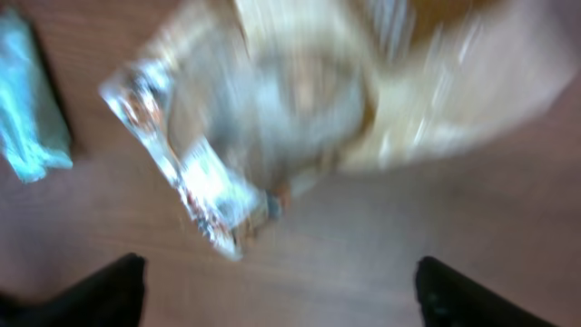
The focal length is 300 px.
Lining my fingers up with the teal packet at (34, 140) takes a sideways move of 20 cm left.
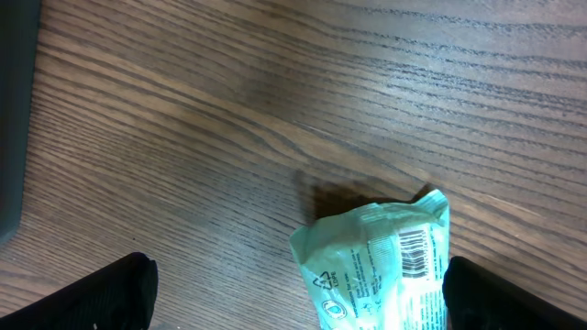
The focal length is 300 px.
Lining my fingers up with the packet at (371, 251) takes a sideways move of 4 cm right.
